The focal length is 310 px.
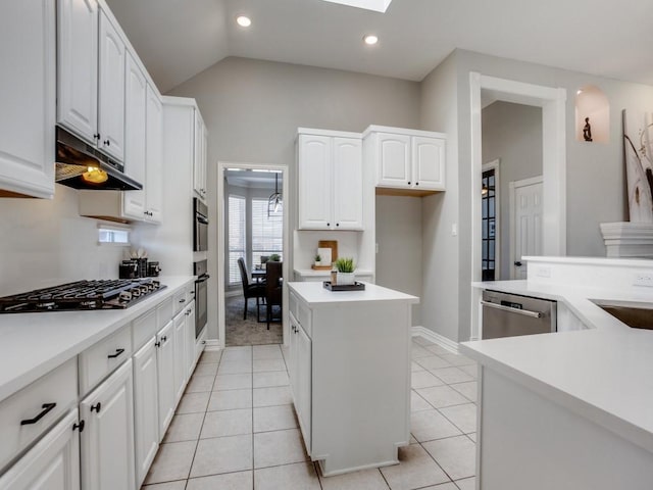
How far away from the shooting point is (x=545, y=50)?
3.45 metres

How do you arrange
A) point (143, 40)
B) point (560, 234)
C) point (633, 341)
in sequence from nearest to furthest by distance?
point (633, 341)
point (143, 40)
point (560, 234)

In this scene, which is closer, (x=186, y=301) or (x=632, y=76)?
(x=186, y=301)

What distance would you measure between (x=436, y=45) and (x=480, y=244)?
224cm

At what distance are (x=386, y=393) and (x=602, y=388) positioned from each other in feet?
3.97

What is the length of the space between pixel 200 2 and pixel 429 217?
3.27 meters

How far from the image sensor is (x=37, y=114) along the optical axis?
116 cm

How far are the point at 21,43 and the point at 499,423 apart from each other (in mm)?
1932

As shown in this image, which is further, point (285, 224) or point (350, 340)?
point (285, 224)

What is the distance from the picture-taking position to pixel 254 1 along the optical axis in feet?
9.41

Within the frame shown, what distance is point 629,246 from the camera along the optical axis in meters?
3.38

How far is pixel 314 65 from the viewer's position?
12.7 feet

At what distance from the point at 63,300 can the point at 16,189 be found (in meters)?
0.50

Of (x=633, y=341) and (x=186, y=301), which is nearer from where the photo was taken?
(x=633, y=341)

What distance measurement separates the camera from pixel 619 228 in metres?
3.41

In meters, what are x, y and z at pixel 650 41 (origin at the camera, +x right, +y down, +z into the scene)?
(3.49, -2.19, 3.33)

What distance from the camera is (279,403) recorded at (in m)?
2.39

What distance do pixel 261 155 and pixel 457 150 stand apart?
2.26 metres

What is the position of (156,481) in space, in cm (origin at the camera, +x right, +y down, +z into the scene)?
(-88, 122, 160)

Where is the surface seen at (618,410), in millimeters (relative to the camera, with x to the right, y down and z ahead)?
(500, 284, 530)

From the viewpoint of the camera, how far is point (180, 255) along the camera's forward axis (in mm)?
2941

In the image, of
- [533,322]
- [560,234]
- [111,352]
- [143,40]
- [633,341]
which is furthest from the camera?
[560,234]

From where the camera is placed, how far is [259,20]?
3.11 m
